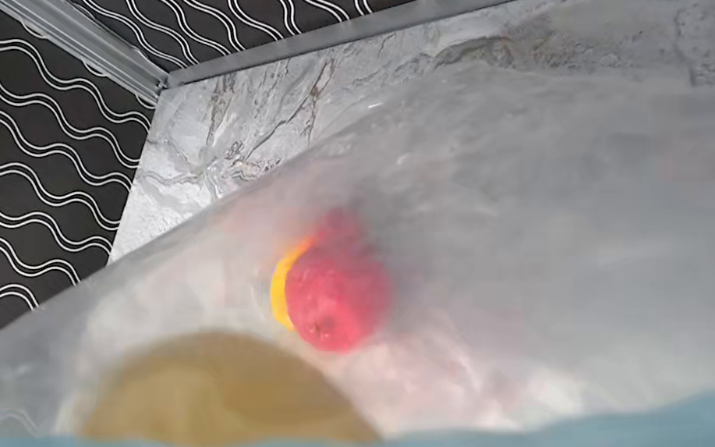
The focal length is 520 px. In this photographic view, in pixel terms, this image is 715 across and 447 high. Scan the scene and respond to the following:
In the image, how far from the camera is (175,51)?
60.4cm

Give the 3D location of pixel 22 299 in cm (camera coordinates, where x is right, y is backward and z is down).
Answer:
(-38.5, -53.4, 8.3)

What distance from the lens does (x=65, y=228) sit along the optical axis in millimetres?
574

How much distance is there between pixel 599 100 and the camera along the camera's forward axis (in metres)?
0.319

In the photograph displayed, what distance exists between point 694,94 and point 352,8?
273 millimetres

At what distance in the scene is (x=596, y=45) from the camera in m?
0.331

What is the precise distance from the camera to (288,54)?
0.504m

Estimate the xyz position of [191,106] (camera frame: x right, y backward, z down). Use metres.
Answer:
(-0.186, -0.555, -0.121)

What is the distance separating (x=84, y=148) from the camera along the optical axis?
0.595 m

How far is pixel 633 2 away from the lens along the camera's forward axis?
0.328 m

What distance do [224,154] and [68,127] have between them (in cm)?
23.9

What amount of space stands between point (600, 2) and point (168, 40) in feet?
1.448

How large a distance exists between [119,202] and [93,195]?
36 millimetres

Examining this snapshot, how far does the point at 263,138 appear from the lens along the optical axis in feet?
1.525

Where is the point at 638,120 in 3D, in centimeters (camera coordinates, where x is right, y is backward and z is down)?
(13.7, -30.5, -4.9)

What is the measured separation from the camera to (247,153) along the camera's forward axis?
0.473 meters
